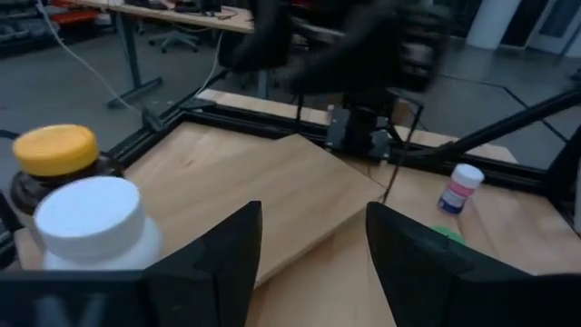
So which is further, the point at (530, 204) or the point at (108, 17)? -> the point at (108, 17)
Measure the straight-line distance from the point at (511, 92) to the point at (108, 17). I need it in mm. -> approximately 4925mm
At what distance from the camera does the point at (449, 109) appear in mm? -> approximately 2943mm
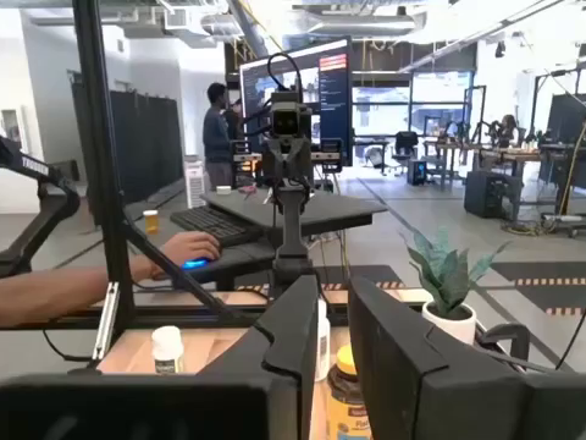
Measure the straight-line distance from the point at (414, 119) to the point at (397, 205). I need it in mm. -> approximately 1389mm
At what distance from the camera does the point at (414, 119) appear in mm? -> approximately 5548mm
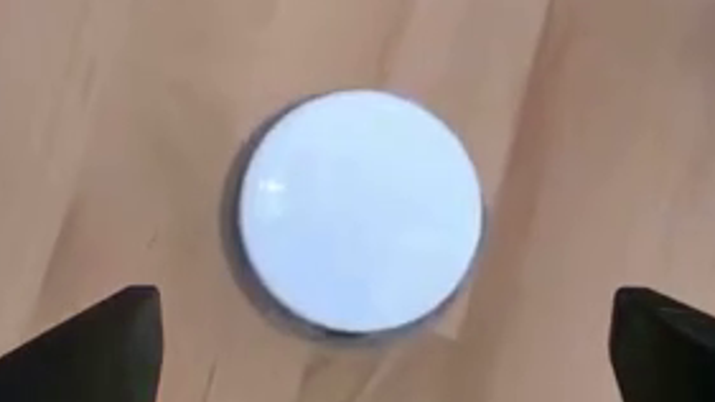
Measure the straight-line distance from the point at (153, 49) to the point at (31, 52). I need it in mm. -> approximately 42mm
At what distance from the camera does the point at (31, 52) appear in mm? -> approximately 276mm
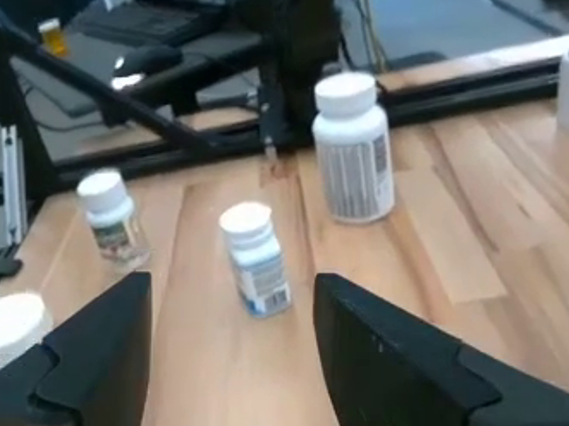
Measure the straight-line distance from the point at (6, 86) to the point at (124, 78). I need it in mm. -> approximately 234mm
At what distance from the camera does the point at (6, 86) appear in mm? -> approximately 632mm
